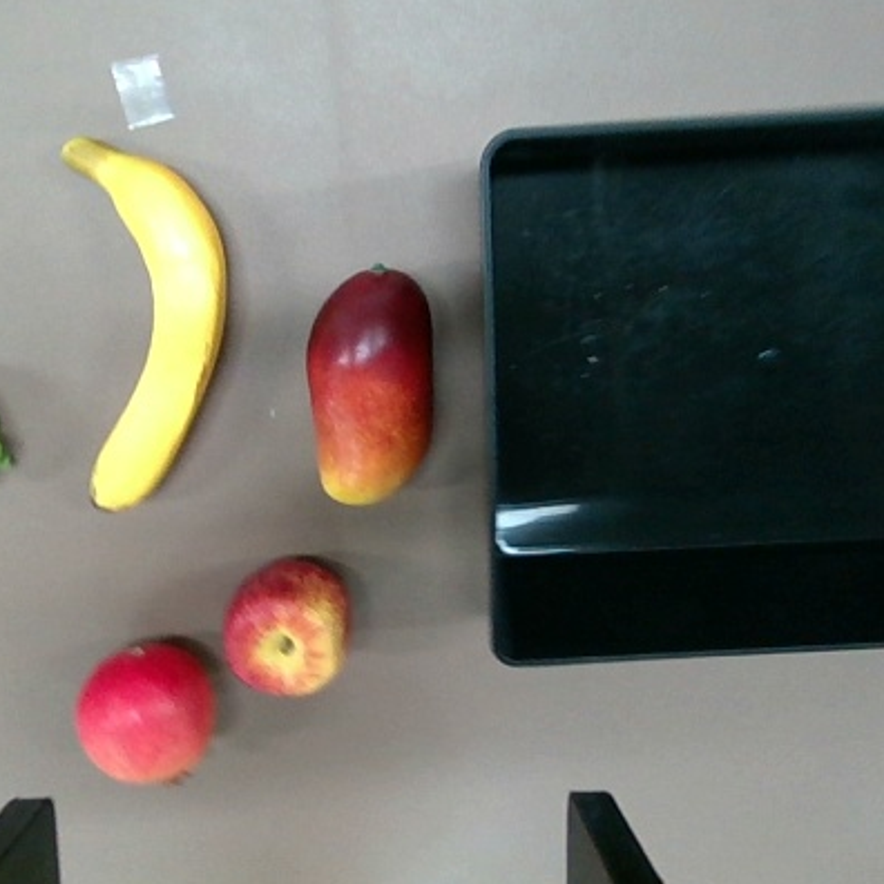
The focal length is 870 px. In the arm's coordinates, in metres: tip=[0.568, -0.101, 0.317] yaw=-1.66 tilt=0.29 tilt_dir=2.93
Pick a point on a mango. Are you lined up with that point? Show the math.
Mango: at (371, 385)
Spot straight below the gripper: (369, 408)
Offset right in the picture: about 0.002 m
Offset up in the picture: about 0.012 m
Picture right, in the arm's axes = (cos(yaw), sin(yaw)) = (cos(-1.66), sin(-1.66)) = (-0.089, -0.996)
Picture up, in the arm's axes = (-sin(yaw), cos(yaw)) = (0.996, -0.089)
Move = offset right * picture right + offset up * picture up = 0.002 * (-0.089, -0.996) + 0.012 * (0.996, -0.089) = (0.012, -0.003) m
New position = tip + move = (0.568, -0.101) + (0.012, -0.003) = (0.580, -0.104) m
Length of the move = sqrt(0.012^2 + (-0.003)^2) = 0.012 m
Lined up (within 0.02 m)? 0.012 < 0.02, so yes
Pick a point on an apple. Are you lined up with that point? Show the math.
Apple: at (286, 623)
Spot straight below the gripper: (369, 408)
Offset right in the picture: about -0.045 m
Offset up in the picture: about -0.115 m
Picture right, in the arm's axes = (cos(yaw), sin(yaw)) = (cos(-1.66), sin(-1.66)) = (-0.089, -0.996)
Picture up, in the arm's axes = (-sin(yaw), cos(yaw)) = (0.996, -0.089)
Move = offset right * picture right + offset up * picture up = -0.045 * (-0.089, -0.996) + (-0.115) * (0.996, -0.089) = (-0.111, 0.055) m
New position = tip + move = (0.568, -0.101) + (-0.111, 0.055) = (0.457, -0.046) m
Length of the move = sqrt((-0.111)^2 + 0.055^2) = 0.124 m
Lined up (within 0.02 m)? 0.124 >= 0.02, so no
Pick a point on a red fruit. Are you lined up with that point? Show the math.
Red fruit: at (146, 708)
Spot straight below the gripper: (369, 408)
Offset right in the picture: about -0.126 m
Offset up in the picture: about -0.168 m
Picture right, in the arm's axes = (cos(yaw), sin(yaw)) = (cos(-1.66), sin(-1.66)) = (-0.089, -0.996)
Picture up, in the arm's axes = (-sin(yaw), cos(yaw)) = (0.996, -0.089)
Move = offset right * picture right + offset up * picture up = -0.126 * (-0.089, -0.996) + (-0.168) * (0.996, -0.089) = (-0.156, 0.140) m
New position = tip + move = (0.568, -0.101) + (-0.156, 0.140) = (0.412, 0.039) m
Length of the move = sqrt((-0.156)^2 + 0.140^2) = 0.210 m
Lined up (within 0.02 m)? 0.210 >= 0.02, so no
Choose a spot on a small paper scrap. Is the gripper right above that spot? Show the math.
Small paper scrap: at (139, 88)
Spot straight below the gripper: (369, 408)
Offset right in the picture: about -0.110 m
Offset up in the picture: about 0.146 m
Picture right, in the arm's axes = (cos(yaw), sin(yaw)) = (cos(-1.66), sin(-1.66)) = (-0.089, -0.996)
Picture up, in the arm's axes = (-sin(yaw), cos(yaw)) = (0.996, -0.089)
Move = offset right * picture right + offset up * picture up = -0.110 * (-0.089, -0.996) + 0.146 * (0.996, -0.089) = (0.155, 0.097) m
New position = tip + move = (0.568, -0.101) + (0.155, 0.097) = (0.723, -0.004) m
Length of the move = sqrt(0.155^2 + 0.097^2) = 0.183 m
Lined up (within 0.02 m)? 0.183 >= 0.02, so no
